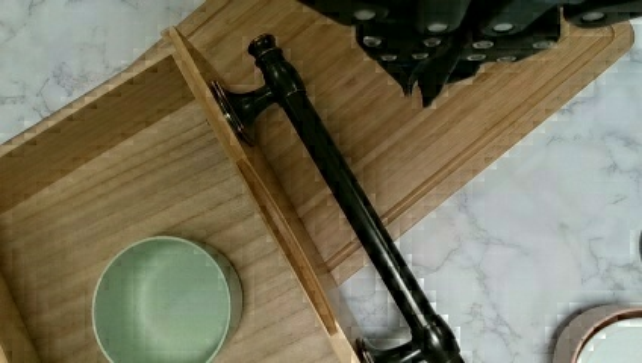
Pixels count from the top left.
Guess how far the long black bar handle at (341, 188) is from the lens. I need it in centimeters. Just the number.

35.6

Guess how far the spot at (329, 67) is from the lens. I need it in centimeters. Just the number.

44.3

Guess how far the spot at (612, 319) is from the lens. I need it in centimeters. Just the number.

36.4

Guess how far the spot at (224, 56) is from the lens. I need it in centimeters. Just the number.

45.4

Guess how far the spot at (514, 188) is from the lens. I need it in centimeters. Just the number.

42.9

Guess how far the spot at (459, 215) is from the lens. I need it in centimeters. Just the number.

43.3

